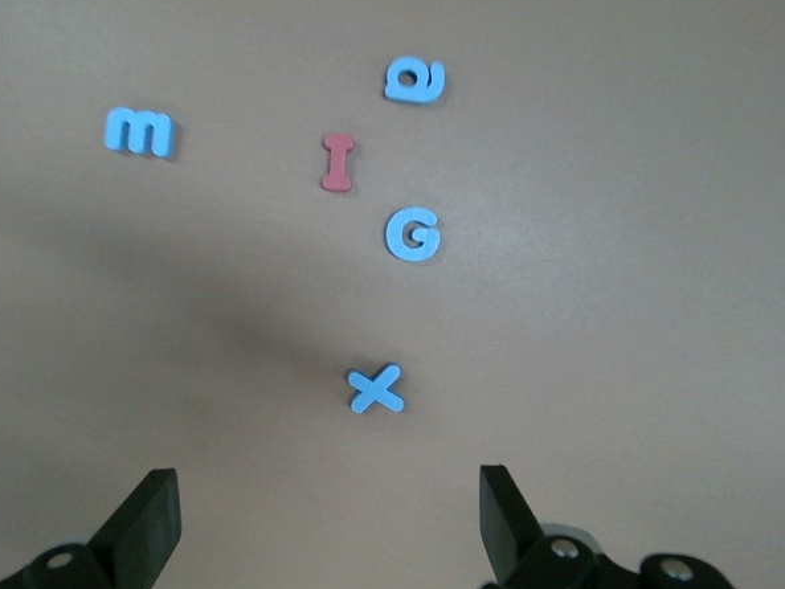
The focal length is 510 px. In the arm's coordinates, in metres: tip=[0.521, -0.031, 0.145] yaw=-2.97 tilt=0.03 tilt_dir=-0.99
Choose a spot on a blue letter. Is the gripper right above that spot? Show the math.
Blue letter: pixel (428, 237)
Where the gripper would land: (347, 366)
Offset right in the image ≈ 0.049 m
Offset up in the image ≈ 0.077 m
Image right, in the arm's axes = (cos(yaw), sin(yaw)) = (cos(-2.97), sin(-2.97)) = (-0.985, -0.171)
Image up, in the arm's axes = (-sin(yaw), cos(yaw)) = (0.171, -0.985)
Move = offset right × image right + offset up × image up = 0.049 × (-0.985, -0.171) + 0.077 × (0.171, -0.985) = (-0.035, -0.084) m
New position = tip + move = (0.521, -0.031) + (-0.035, -0.084) = (0.486, -0.115) m
Length of the move = √((-0.035)² + (-0.084)²) = 0.091 m
Lined up (within 0.02 m)? 0.091 ≥ 0.02, so no
